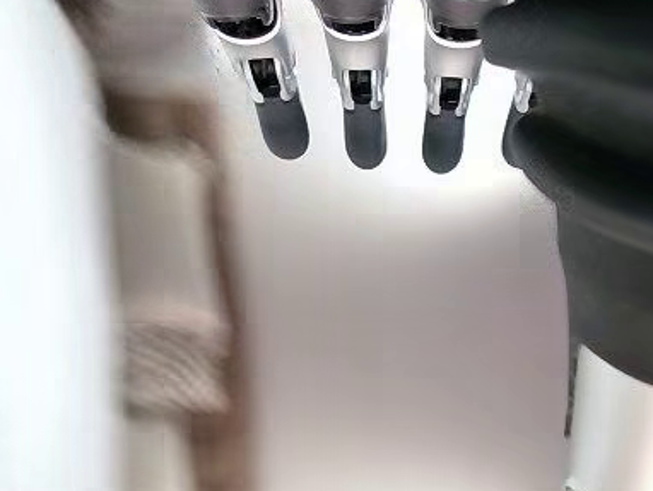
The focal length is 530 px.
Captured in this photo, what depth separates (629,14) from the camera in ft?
0.166

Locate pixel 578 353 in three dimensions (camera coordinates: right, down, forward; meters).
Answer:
(0.040, 0.017, 0.082)

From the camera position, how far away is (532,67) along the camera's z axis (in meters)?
0.063

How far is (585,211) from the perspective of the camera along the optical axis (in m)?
0.064

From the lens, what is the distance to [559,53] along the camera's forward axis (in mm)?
57

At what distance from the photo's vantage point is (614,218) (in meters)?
0.060

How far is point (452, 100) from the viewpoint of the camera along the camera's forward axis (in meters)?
0.160

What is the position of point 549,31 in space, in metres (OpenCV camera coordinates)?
(0.024, -0.023, 0.057)

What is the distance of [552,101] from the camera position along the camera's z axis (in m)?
0.064

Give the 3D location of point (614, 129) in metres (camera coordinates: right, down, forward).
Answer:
(0.033, -0.013, 0.059)

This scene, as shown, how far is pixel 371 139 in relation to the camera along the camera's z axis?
0.630ft

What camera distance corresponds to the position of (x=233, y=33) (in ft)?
0.465
